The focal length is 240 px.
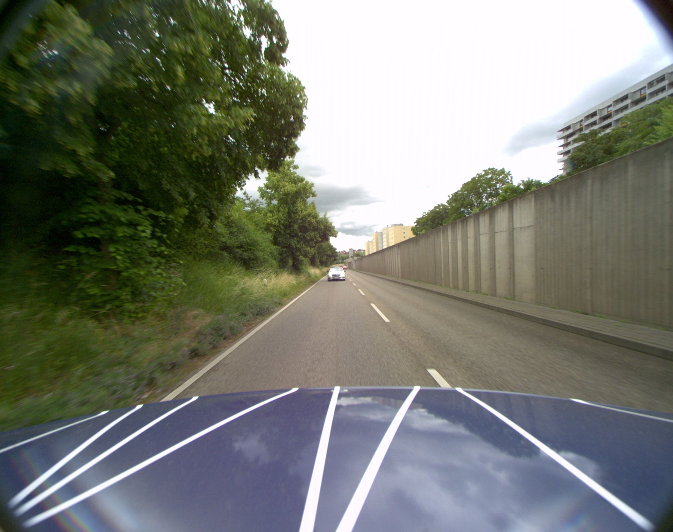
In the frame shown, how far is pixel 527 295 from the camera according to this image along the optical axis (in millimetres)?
7166

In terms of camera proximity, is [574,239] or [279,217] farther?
[279,217]

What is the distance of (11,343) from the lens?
10.2ft

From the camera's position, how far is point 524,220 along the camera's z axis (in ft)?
23.5

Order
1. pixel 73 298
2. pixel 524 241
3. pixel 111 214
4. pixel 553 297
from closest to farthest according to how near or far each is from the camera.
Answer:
1. pixel 73 298
2. pixel 111 214
3. pixel 553 297
4. pixel 524 241

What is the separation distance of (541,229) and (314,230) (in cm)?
1807

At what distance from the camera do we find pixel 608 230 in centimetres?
493

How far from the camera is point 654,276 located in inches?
167

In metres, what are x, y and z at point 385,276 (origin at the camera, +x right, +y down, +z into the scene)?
(5.58, 0.94, 27.40)

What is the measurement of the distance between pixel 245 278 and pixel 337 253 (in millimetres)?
52579

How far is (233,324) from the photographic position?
6.12m

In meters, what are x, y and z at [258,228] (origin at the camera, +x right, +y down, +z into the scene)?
(-5.59, -2.79, 16.58)

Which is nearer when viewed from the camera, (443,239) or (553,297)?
(553,297)

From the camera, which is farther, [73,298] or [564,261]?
[564,261]

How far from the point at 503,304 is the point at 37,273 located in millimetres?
12105

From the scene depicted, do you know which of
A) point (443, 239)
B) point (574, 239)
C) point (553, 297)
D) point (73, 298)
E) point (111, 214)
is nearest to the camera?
point (73, 298)

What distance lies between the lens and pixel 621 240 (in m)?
4.73

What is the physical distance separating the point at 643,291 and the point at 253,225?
57.9 ft

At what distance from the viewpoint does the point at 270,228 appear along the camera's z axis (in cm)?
2015

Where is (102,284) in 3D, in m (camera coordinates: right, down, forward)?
(-4.50, 0.30, 4.52)

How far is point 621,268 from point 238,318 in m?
9.02

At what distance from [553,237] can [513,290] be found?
7.16ft

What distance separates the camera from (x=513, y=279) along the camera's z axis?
304 inches
